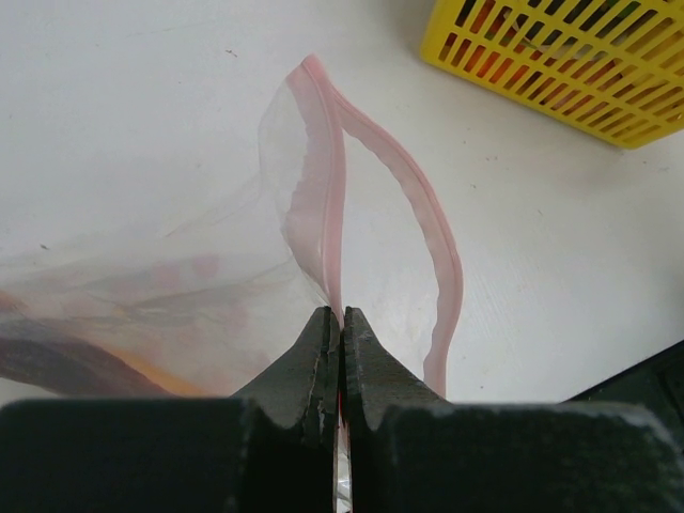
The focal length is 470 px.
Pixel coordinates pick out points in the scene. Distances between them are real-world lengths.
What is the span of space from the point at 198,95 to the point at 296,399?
40.5 cm

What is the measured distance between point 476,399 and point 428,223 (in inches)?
6.35

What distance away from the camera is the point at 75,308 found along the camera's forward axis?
35.1 cm

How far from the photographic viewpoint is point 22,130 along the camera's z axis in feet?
1.252

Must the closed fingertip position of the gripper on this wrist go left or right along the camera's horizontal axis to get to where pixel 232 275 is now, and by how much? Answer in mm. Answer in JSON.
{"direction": "left", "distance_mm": 91}

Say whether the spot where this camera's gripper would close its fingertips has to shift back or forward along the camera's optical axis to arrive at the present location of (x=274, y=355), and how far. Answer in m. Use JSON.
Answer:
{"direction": "forward", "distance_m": 0.219}

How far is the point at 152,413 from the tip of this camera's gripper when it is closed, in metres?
0.120

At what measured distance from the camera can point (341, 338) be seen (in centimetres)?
11.2

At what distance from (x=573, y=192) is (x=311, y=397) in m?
0.463

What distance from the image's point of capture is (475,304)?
0.408 m

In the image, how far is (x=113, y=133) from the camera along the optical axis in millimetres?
395

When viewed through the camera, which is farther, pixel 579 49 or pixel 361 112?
pixel 361 112

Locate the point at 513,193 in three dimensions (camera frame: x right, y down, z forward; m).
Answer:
(0.168, -0.061, 0.447)

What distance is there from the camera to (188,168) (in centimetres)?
39.9

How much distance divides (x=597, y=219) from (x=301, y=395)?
1.546 feet

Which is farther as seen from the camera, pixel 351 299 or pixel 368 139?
pixel 368 139

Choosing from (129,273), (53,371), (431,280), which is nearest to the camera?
(53,371)

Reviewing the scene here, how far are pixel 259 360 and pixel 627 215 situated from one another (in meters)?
0.402

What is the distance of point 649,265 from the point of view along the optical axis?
456 millimetres

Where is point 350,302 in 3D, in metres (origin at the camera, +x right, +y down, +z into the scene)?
(0.005, 0.042, 0.392)

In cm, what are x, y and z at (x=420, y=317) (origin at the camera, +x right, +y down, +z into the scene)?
(6.8, 5.6, 39.8)

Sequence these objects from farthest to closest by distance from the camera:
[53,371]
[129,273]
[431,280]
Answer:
[431,280]
[129,273]
[53,371]

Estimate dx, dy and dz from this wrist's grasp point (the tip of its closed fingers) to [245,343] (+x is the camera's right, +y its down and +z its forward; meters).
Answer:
(-0.078, 0.048, 0.217)

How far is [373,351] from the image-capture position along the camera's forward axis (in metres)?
0.101

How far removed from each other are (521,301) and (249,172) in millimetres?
275

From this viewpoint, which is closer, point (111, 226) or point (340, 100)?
point (111, 226)

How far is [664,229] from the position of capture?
1.550 ft
